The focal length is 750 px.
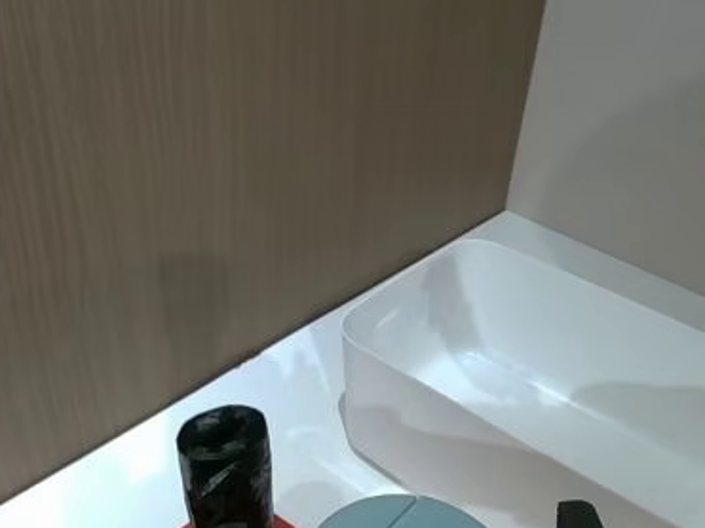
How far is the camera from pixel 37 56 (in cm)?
42.5

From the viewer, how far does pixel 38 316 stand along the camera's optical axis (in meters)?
0.496

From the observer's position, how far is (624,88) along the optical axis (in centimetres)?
78.9

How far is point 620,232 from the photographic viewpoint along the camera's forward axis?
85.3 cm

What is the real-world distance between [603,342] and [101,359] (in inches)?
15.69

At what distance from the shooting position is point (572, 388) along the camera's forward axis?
0.650 meters

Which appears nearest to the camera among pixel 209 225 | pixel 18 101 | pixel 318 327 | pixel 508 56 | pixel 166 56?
pixel 18 101

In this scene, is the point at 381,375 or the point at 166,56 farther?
the point at 381,375

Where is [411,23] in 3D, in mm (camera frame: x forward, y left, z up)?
(659, -52, 209)

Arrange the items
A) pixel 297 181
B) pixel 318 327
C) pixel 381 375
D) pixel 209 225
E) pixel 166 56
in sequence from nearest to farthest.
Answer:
pixel 166 56 → pixel 381 375 → pixel 209 225 → pixel 297 181 → pixel 318 327

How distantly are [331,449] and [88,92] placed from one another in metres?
0.322

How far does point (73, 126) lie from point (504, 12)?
1.550ft

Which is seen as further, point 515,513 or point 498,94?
point 498,94

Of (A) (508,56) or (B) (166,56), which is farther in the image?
(A) (508,56)

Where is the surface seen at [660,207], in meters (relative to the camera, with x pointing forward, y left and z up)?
(0.811, -0.337, 0.061)

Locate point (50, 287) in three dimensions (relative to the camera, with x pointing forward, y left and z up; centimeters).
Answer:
(49.4, 19.8, -1.6)

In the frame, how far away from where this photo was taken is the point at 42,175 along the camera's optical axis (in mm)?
457

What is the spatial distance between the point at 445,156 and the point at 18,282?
46.1cm

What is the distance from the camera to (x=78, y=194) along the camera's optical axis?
48.2 centimetres

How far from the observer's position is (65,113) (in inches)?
17.82

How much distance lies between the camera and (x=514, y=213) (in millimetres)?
941

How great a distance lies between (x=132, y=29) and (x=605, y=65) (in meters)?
0.528

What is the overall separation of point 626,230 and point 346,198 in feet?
1.161
